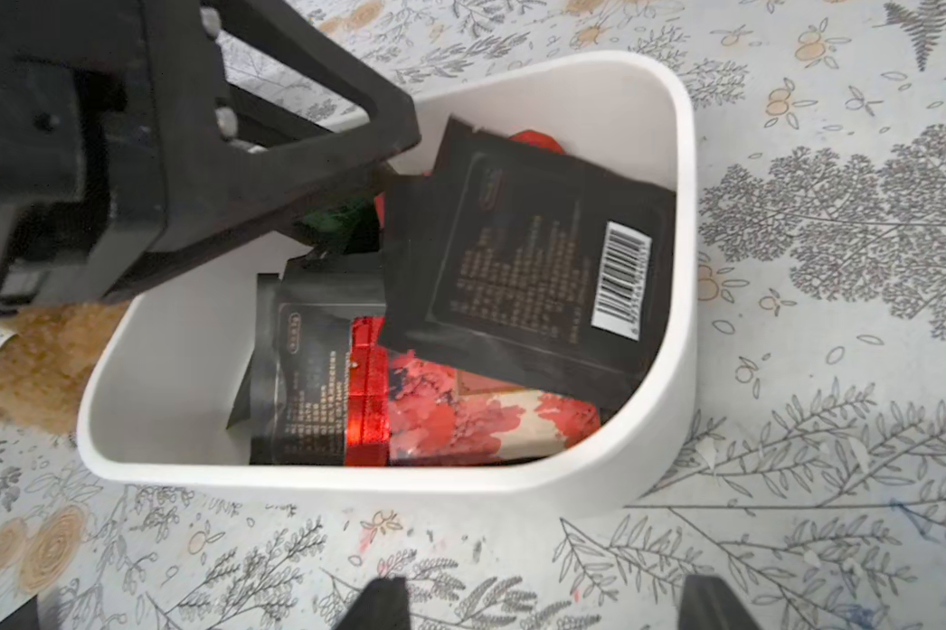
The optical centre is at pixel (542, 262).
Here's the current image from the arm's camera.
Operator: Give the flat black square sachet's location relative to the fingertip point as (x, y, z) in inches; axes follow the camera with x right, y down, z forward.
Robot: (-0.4, -1.7, 3.8)
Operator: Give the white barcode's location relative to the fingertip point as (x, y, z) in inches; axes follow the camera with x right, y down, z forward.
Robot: (1.0, -1.8, 3.9)
